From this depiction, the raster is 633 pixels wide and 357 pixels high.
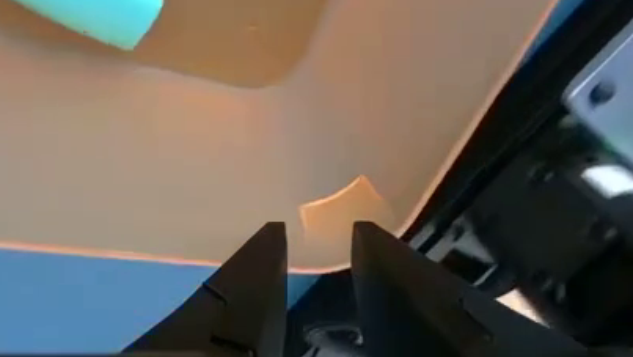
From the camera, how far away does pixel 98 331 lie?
208 mm

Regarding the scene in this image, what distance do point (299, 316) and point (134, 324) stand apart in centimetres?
7.0

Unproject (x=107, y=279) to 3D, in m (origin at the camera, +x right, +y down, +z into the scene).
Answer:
(-0.080, 0.039, 0.193)

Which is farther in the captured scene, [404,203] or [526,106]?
[526,106]

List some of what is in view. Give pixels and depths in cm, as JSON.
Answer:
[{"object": "orange wall", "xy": [175, 151], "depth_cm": 15.4}]

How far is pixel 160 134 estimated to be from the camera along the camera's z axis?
153mm

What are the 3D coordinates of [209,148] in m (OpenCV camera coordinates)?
(-0.033, -0.009, 0.158)

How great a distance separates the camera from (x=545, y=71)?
0.185 meters

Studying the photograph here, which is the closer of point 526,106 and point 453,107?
point 453,107

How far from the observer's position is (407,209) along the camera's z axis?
147mm

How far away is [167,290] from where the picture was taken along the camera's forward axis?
0.678 ft

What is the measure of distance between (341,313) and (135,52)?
134mm

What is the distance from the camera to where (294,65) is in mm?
163

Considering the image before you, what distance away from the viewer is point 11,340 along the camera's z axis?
196 mm

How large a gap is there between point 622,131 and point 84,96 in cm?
18.4

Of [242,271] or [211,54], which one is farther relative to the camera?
[211,54]

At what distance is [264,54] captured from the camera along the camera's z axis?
0.159m

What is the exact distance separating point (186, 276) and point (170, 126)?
7.5 cm
